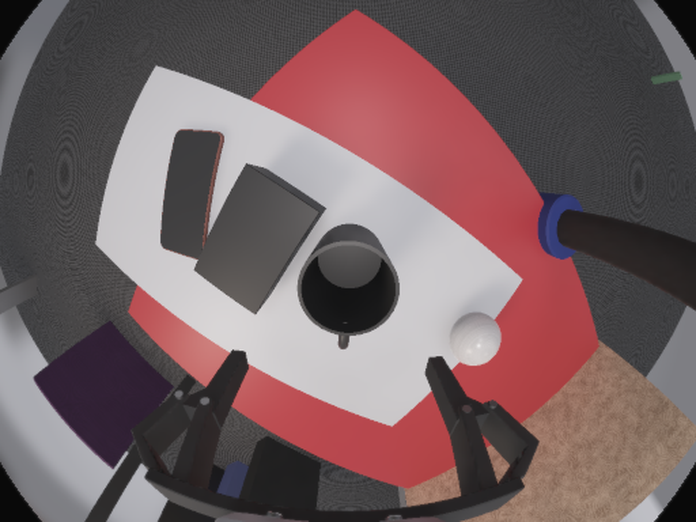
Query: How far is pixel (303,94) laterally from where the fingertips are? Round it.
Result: That's 4 cm to the left.
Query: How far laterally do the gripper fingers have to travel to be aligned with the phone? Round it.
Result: 18 cm to the left to line up with the phone.
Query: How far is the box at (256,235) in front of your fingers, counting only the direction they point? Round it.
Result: That'd be 10 cm.
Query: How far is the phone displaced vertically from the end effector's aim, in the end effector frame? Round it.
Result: Nudge it 11 cm up.
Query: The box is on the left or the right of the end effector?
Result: Left, I think.
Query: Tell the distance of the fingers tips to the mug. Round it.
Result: Something like 15 cm.
